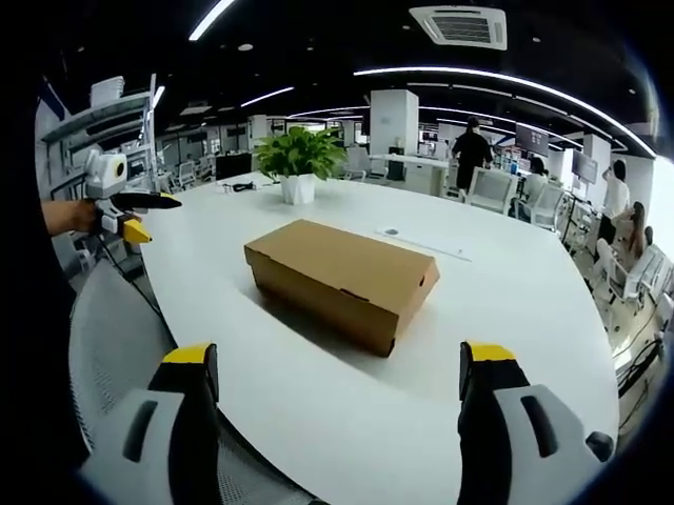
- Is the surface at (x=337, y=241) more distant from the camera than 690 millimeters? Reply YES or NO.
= NO.
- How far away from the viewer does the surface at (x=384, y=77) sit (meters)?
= 4.084
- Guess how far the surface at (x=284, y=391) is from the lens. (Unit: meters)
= 0.232
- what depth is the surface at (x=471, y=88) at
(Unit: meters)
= 3.383
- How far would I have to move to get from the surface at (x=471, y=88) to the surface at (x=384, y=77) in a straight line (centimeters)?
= 209.6
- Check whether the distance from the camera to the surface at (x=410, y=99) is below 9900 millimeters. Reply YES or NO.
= YES.
